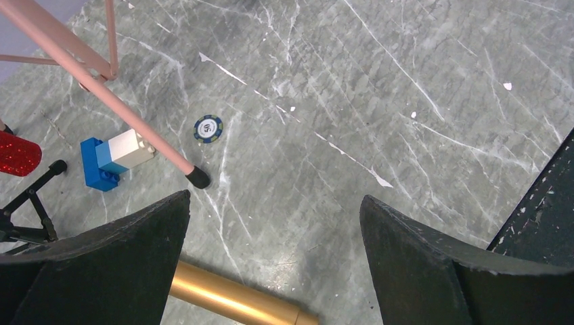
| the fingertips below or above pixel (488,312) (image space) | above |
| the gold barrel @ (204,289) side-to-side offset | left 3.0 in |
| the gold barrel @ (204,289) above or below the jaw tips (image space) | below |
